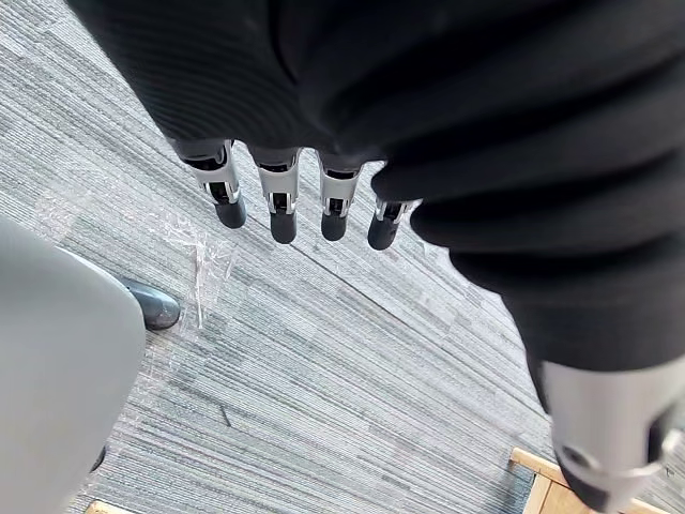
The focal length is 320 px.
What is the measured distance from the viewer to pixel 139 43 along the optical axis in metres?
0.06

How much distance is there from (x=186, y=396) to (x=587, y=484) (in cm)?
59.5

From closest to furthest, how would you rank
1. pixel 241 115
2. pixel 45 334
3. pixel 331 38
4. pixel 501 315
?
pixel 331 38 → pixel 241 115 → pixel 45 334 → pixel 501 315

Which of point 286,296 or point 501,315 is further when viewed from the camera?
point 501,315

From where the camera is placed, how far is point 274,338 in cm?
60.9

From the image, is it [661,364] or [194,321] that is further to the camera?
[194,321]

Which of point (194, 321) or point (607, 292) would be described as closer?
point (607, 292)

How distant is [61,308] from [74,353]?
0.03 metres

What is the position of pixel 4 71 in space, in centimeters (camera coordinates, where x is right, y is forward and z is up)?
(-51.1, 46.6, 29.0)

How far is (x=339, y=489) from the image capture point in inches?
25.67

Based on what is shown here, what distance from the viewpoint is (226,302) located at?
57.9 centimetres

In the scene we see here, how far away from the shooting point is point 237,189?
0.15m

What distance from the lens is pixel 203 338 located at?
56.3 cm

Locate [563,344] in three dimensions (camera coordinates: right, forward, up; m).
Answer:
(0.049, 0.074, -0.018)

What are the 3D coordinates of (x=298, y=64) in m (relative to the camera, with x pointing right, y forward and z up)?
(-0.010, 0.060, 0.038)

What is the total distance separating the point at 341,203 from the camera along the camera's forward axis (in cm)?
17.3

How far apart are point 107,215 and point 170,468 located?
1.392 feet

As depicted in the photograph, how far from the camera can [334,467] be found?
0.65 meters

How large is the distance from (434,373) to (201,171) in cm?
72.4

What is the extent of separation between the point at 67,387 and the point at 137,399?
0.42 m

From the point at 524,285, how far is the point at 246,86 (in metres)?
0.07

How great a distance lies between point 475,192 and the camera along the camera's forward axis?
64mm

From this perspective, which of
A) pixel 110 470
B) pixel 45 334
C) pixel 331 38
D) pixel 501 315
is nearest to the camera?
pixel 331 38
